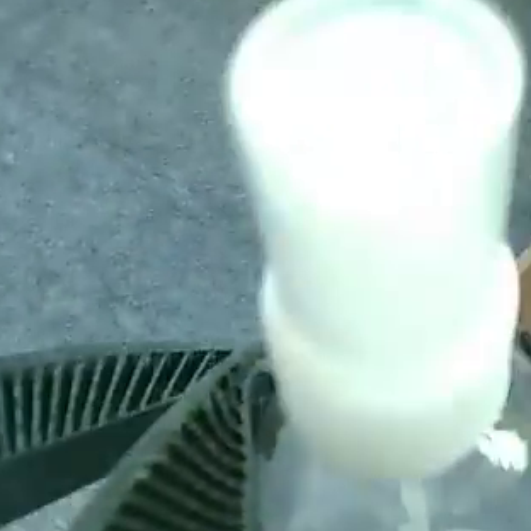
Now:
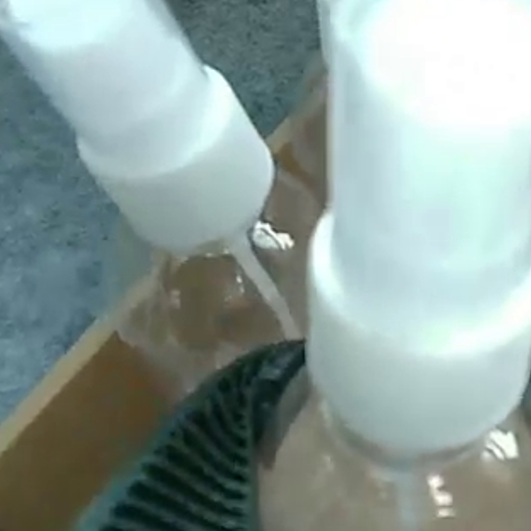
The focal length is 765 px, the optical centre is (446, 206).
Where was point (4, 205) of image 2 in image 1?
hidden
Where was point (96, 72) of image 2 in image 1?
out of view
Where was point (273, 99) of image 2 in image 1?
out of view
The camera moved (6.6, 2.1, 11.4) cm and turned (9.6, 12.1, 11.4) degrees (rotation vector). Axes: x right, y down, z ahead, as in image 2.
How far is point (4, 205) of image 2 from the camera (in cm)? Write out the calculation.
Match in image 1: hidden, so can't triangulate
Depth by eye ~ 24.9 cm
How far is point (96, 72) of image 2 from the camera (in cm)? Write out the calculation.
Match in image 1: out of view, so can't triangulate
Depth by eye ~ 8.8 cm
